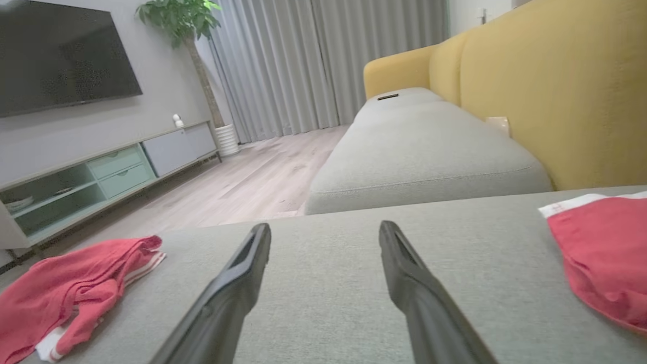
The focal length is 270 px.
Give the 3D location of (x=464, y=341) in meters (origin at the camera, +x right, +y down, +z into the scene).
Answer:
(0.032, 0.036, 0.058)

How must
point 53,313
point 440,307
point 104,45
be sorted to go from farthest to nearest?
point 104,45 → point 53,313 → point 440,307

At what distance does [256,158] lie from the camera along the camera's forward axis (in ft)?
9.797

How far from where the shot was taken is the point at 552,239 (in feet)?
0.880

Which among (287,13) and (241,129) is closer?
(287,13)

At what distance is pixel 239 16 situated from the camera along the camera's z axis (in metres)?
3.698

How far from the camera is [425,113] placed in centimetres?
116.2

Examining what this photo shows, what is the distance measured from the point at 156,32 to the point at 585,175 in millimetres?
3770

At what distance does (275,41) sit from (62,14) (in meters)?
2.216

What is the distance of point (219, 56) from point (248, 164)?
2077mm

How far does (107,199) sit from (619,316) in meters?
2.483

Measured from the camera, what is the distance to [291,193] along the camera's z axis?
168.8cm

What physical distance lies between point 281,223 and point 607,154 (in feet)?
1.903

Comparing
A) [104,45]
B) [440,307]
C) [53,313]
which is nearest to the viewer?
[440,307]

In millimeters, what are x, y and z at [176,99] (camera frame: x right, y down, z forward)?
(-1697, -945, 3176)

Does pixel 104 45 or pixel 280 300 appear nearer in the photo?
pixel 280 300

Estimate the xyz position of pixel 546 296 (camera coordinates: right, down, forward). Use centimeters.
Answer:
(18.0, 9.2, 20.5)

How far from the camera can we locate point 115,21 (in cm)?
254.7

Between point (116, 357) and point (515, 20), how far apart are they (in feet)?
3.715

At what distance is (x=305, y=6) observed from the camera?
348.4cm

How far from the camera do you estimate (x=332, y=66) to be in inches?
144.08

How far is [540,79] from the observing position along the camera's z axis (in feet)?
2.046

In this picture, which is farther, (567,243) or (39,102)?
(39,102)
